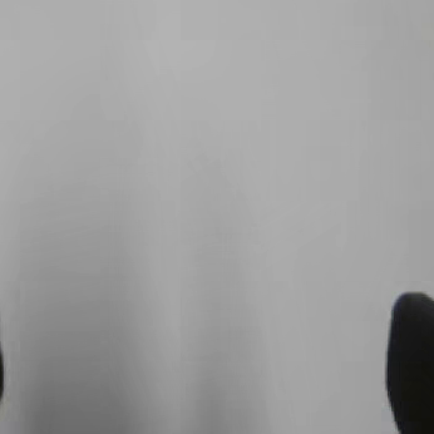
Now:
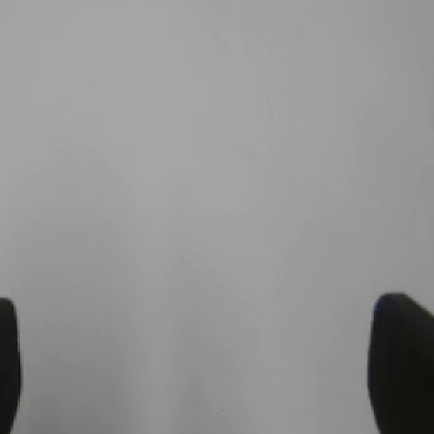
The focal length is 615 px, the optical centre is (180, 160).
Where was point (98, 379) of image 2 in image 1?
[110, 282]
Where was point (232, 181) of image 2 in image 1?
[246, 75]
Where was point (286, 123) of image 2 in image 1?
[305, 9]
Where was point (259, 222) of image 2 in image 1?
[273, 120]
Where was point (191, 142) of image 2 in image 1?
[201, 32]
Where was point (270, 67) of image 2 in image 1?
out of view
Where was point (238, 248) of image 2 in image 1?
[252, 149]
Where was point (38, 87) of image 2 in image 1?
out of view
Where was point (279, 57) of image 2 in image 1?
out of view
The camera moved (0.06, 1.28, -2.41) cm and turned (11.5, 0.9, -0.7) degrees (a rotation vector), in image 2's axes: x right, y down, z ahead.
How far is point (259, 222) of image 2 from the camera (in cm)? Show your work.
Match in image 1: (273, 120)
Lens distortion: small
With the camera's turn undone = (273, 120) rotated by (-11.5, -0.9, 0.7) degrees = (263, 245)
Disparity in y = 245 - 222 = 23 px
Pixels from centre = 245 - 160 = 85 px
Depth = (focal length · move down - pixels from centre · move ahead) / disparity = (615 · 1.28 - 85 · (-2.41)) / 23 = (787.2 - (-204.85)) / 23 = 992.05 / 23 = 43.1 cm
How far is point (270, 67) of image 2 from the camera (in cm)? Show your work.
Match in image 1: out of view, so can't triangulate
Depth ≈ 54.1 cm
